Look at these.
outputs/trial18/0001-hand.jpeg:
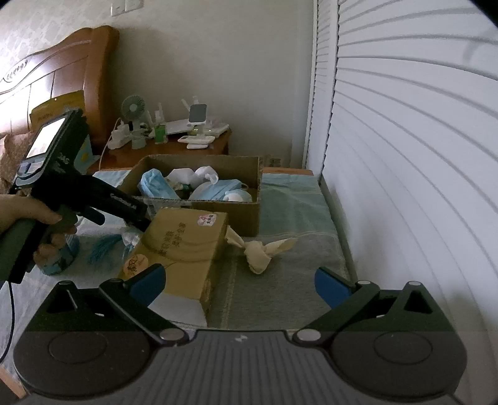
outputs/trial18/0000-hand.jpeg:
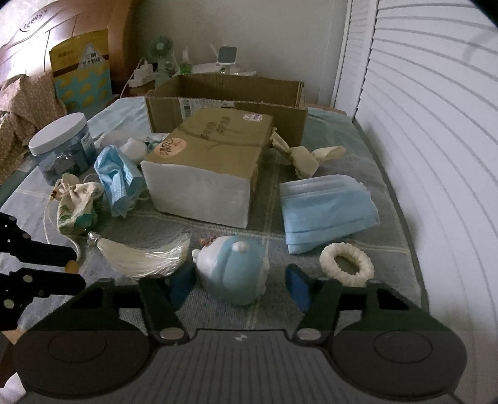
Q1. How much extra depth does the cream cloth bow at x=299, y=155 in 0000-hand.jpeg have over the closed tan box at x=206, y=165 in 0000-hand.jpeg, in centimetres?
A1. about 6.9 centimetres

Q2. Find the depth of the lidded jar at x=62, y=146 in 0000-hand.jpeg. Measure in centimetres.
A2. about 22.0 centimetres

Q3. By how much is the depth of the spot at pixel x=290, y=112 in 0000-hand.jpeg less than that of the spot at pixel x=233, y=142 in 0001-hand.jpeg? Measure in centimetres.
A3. 75.4 centimetres

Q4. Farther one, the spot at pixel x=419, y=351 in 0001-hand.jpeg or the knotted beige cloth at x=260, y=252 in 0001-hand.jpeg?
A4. the knotted beige cloth at x=260, y=252 in 0001-hand.jpeg

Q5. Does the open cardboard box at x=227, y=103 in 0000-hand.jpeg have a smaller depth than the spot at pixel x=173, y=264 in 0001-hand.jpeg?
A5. no

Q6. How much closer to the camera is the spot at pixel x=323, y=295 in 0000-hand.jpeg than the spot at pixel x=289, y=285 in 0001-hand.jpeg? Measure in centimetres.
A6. 18.4 centimetres

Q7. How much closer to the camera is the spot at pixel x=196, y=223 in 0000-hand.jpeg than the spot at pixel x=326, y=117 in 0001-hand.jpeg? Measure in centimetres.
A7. 25.5 centimetres

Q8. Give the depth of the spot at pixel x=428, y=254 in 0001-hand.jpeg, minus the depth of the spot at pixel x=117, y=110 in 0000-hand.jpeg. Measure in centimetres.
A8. -28.1 centimetres

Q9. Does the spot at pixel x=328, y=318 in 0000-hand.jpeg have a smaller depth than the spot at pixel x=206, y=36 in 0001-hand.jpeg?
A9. yes

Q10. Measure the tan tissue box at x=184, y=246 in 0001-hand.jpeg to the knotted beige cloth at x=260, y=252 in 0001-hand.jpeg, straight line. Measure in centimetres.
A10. about 9.0 centimetres

